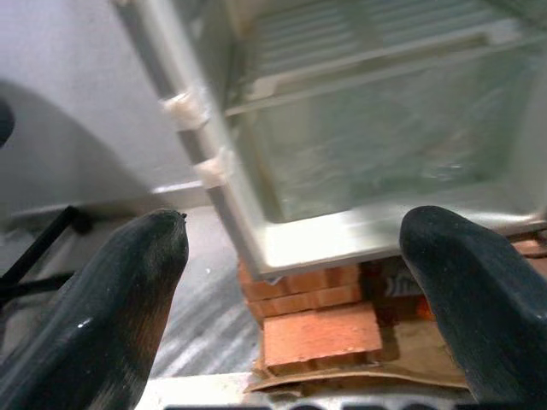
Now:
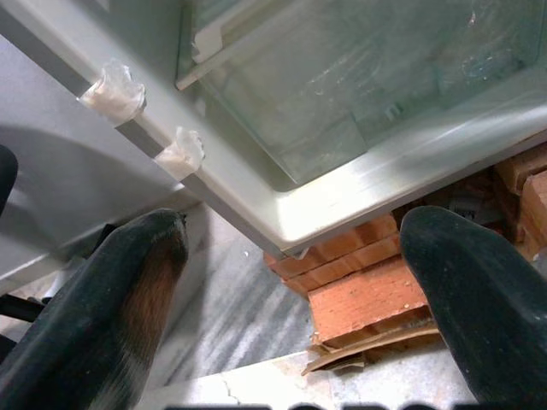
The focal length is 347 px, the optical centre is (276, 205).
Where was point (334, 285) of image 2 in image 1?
[290, 317]
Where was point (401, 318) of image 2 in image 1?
[342, 358]
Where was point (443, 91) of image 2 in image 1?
[421, 179]
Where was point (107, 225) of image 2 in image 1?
[69, 207]
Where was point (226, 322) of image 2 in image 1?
[171, 331]
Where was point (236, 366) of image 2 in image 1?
[173, 375]
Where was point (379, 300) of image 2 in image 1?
[326, 338]
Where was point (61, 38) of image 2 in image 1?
[170, 55]
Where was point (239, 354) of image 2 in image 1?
[179, 364]
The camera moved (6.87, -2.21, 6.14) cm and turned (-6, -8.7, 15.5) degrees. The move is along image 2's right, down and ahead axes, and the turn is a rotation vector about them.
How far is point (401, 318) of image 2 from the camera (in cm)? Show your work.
Same point in image 1: (342, 358)
Lens distortion: small
Corrected for the turn = (342, 358) rotated by (6, 8.7, -15.5) degrees = (429, 293)
Parallax in x = 429 - 401 = 28 px
Pixels from centre = 429 - 276 = 153 px
Depth = (focal length * move right - pixels from centre * move ahead) / parallax = (347 * 6.87 - 153 * 6.14) / 28 = (2383.89 - 939.42) / 28 = 1444.47 / 28 = 51.6 cm
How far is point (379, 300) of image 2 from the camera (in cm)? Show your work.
Same point in image 1: (326, 338)
Lens distortion: small
Corrected for the turn = (326, 338) rotated by (6, 8.7, -15.5) degrees = (408, 277)
Parallax in x = 408 - 379 = 29 px
Pixels from centre = 408 - 276 = 132 px
Depth = (focal length * move right - pixels from centre * move ahead) / parallax = (347 * 6.87 - 132 * 6.14) / 29 = (2383.89 - 810.48) / 29 = 1573.41 / 29 = 54.3 cm
